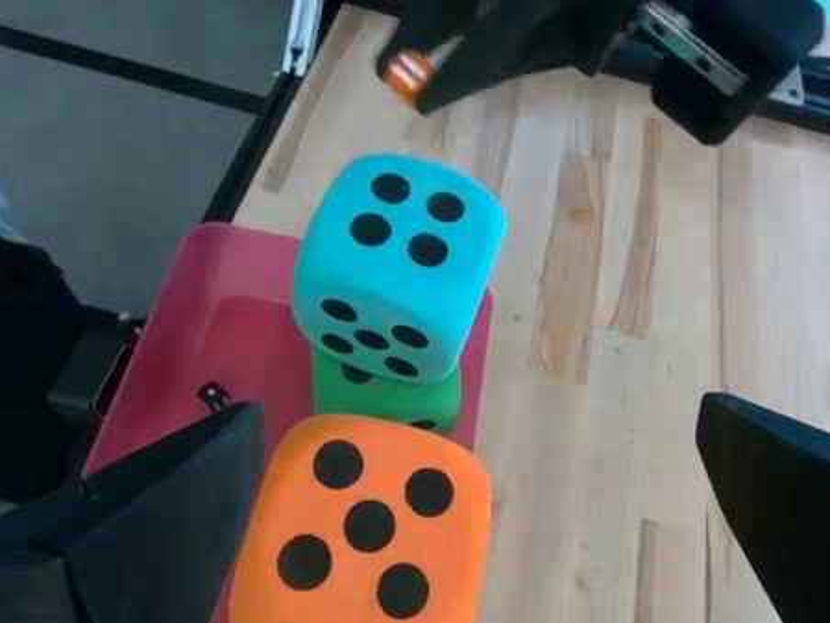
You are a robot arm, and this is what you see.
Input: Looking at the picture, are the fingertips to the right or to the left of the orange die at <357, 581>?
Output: Right
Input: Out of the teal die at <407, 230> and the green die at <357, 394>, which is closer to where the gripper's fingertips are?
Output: The teal die
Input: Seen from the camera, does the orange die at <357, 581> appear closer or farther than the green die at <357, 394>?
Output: Closer
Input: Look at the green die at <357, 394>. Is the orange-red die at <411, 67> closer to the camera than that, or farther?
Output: Closer
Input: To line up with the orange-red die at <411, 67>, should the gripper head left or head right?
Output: Left
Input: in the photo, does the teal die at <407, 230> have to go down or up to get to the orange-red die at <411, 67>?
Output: Up
